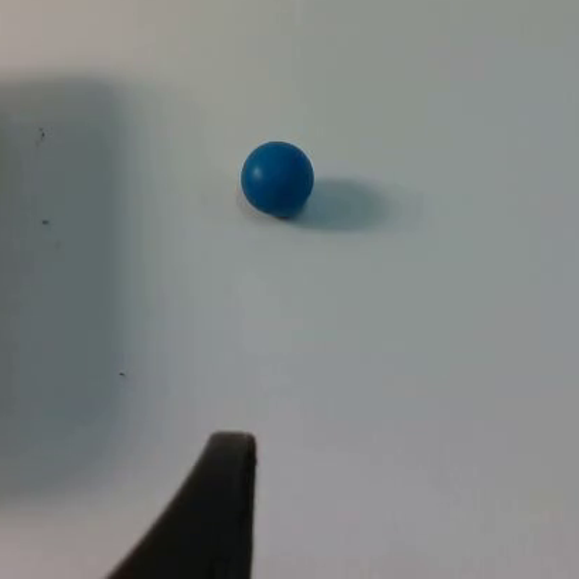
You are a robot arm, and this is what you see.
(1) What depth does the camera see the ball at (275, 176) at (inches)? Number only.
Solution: 18.4
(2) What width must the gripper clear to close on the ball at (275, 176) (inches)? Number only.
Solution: 1.6
